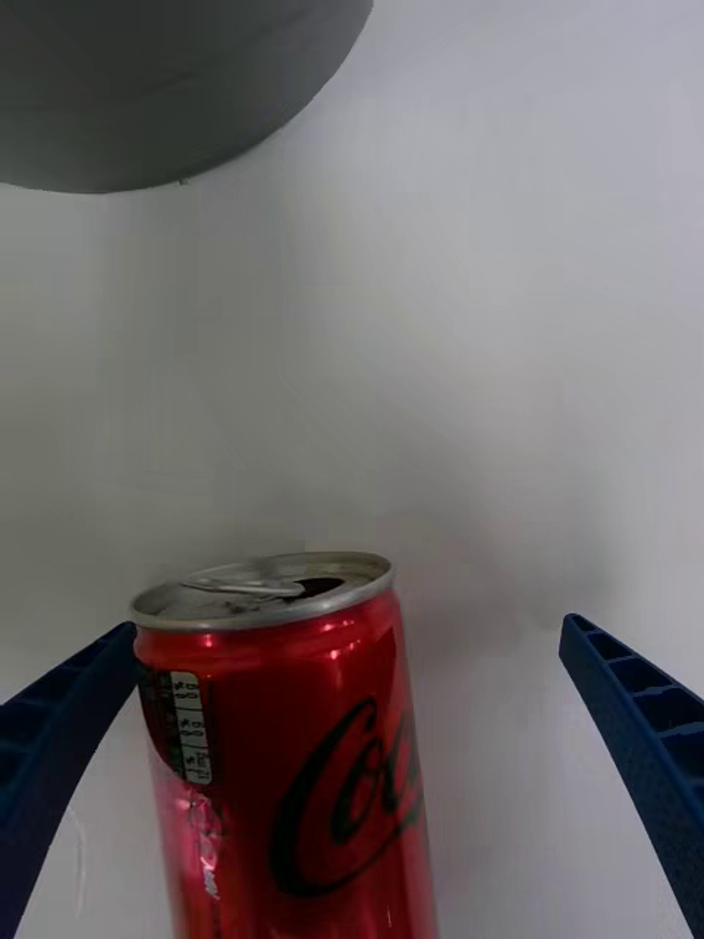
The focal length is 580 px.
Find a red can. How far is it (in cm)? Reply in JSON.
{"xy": [288, 732], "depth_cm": 9.1}
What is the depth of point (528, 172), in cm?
14.7
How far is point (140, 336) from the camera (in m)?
0.139
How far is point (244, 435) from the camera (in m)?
0.142
